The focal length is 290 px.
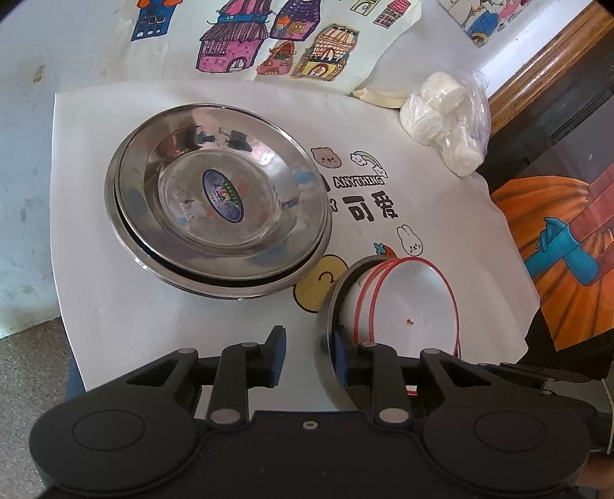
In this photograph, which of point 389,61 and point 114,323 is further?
point 389,61

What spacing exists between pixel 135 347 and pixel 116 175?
10.4 cm

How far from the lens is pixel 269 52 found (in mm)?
275

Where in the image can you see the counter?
[27,154]

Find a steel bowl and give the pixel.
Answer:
(326, 326)

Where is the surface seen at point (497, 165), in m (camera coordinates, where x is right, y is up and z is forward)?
(0.585, 0.310, 0.719)

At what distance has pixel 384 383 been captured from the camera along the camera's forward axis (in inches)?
2.94

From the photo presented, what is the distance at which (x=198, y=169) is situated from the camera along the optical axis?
200mm

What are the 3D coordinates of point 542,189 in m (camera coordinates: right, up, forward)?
(0.693, 0.225, 0.626)

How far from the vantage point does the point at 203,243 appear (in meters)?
0.175

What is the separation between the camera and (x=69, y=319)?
0.122 metres

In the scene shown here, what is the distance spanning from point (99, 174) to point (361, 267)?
0.202m

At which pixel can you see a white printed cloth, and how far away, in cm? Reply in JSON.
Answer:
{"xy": [230, 334], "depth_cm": 17.2}

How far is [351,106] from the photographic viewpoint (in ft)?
1.298

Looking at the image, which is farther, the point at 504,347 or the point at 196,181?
the point at 504,347

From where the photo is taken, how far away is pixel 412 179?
0.390 metres

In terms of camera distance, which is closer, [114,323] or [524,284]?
[114,323]

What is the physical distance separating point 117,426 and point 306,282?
17.8cm

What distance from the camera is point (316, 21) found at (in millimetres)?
256

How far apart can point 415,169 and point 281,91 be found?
23.3cm
